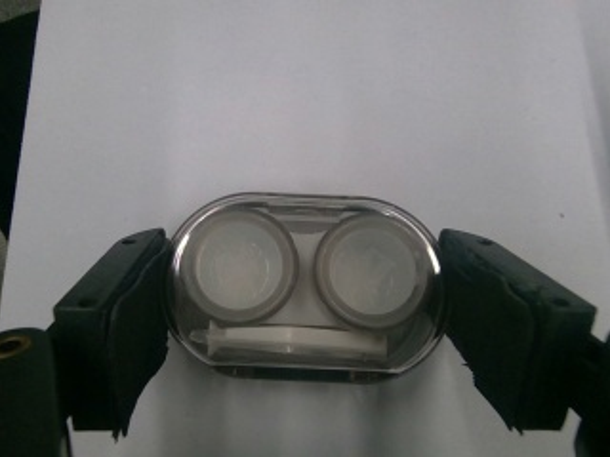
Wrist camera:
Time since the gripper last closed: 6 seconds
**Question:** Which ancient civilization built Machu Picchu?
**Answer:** The Inca

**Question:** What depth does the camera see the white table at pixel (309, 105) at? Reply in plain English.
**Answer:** I'd say 12.0 centimeters.

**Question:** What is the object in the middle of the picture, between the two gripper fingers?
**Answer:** It is a clear oval case with two round containers inside, which looks like a contact lens case.

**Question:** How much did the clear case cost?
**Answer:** The photo can't show how much the case cost.

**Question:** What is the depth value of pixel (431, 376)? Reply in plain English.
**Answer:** Depth: 10.8 centimeters.

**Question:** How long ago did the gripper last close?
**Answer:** The gripper last closed 6 seconds ago.

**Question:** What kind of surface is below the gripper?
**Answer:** A plain white surface

